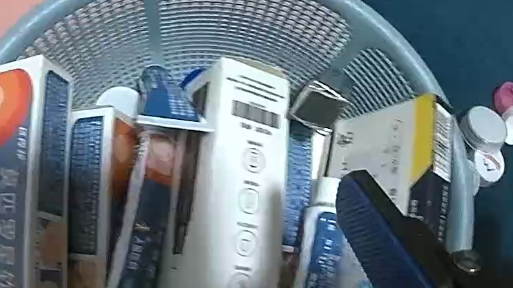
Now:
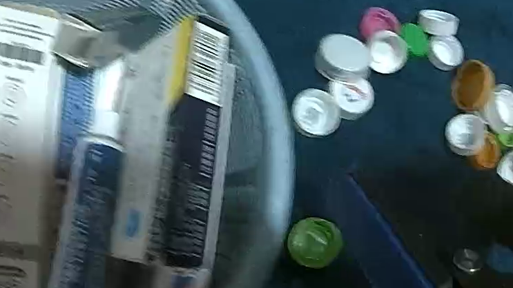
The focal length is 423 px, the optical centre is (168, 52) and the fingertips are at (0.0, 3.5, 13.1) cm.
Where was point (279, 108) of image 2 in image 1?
[467, 180]
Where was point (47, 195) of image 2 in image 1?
[279, 263]
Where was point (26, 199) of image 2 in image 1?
[265, 269]
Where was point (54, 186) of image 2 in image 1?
[281, 253]
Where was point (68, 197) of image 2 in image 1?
[299, 265]
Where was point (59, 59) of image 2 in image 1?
[293, 123]
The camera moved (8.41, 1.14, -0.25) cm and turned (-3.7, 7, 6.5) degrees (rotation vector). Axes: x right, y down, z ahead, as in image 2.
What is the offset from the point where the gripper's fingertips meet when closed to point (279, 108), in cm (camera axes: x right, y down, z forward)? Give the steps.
In image 1: (467, 180)
Lens distortion: too large to triangulate
Depth by eye ≈ 19.2 cm
Right of the camera ≈ 5.2 cm
Down from the camera ≈ 2.6 cm
From the fingertips = (right, down, depth) - fingertips = (5.2, 2.6, 19.2) - (0.0, 3.5, 13.1) = (5.2, -0.9, 6.1) cm
Would the fingertips close on that exact spot? no
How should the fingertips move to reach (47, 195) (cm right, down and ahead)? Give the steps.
In image 1: (279, 263)
Lens distortion: too large to triangulate
Depth by eye ≈ 16.0 cm
Right of the camera ≈ -4.9 cm
Down from the camera ≈ 5.8 cm
From the fingertips = (right, down, depth) - fingertips = (-4.9, 5.8, 16.0) - (0.0, 3.5, 13.1) = (-4.9, 2.3, 2.9) cm
Would the fingertips close on that exact spot? no
